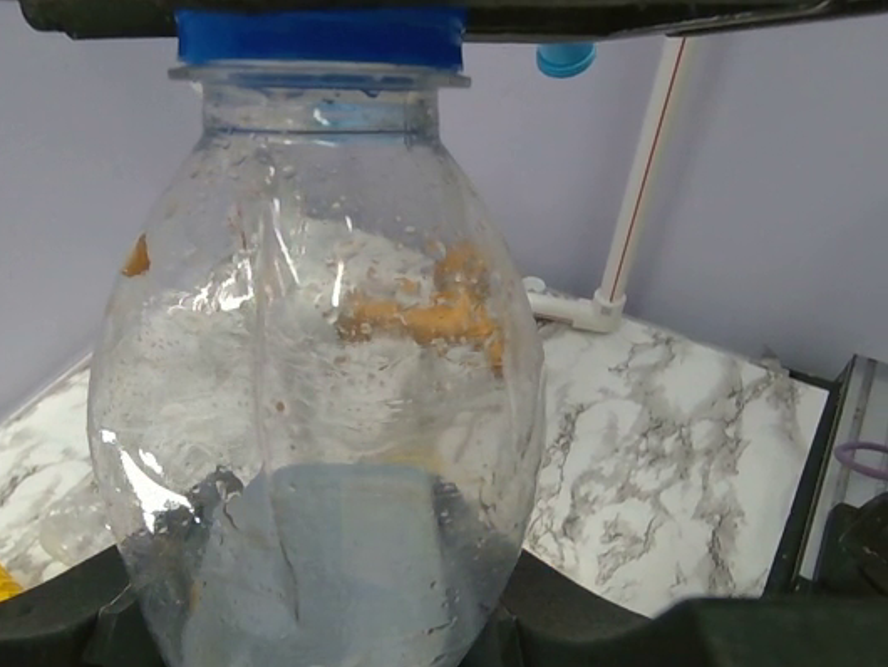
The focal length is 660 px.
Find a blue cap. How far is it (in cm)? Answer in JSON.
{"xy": [407, 37], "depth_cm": 6.3}
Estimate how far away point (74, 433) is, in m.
0.692
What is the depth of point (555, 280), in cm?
83.8
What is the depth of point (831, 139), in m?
0.581
